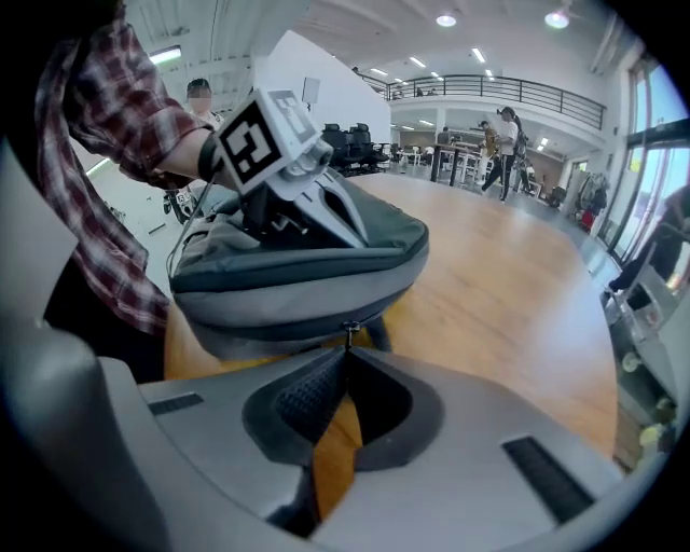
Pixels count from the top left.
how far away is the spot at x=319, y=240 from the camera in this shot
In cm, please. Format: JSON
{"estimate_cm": 17.7}
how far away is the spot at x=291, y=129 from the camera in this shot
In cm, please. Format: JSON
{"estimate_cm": 10.6}
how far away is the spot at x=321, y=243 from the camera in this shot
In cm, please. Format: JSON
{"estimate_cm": 17.8}
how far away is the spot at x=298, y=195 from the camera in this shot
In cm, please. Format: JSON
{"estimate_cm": 14.2}
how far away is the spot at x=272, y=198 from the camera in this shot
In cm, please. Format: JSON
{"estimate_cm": 13.2}
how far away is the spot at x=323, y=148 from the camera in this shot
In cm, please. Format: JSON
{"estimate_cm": 14.3}
